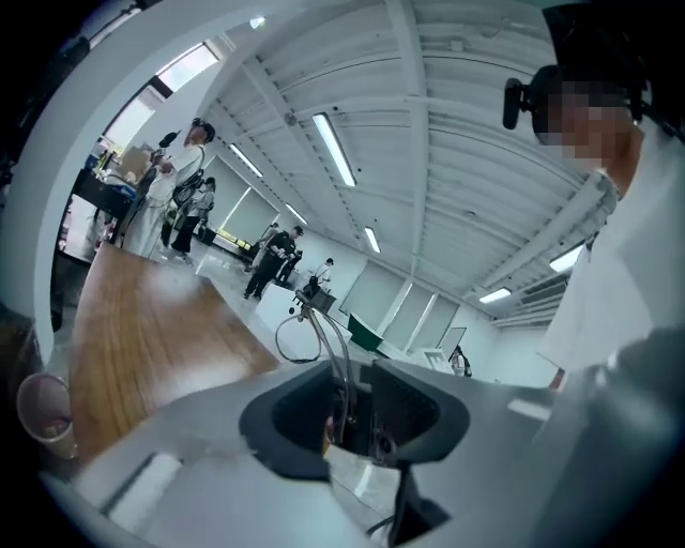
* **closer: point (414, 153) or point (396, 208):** point (414, 153)
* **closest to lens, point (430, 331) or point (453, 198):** point (453, 198)
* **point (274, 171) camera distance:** 3.68 m
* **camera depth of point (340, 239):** 4.56 m
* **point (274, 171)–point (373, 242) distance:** 3.27 m
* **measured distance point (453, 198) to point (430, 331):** 3.40 m
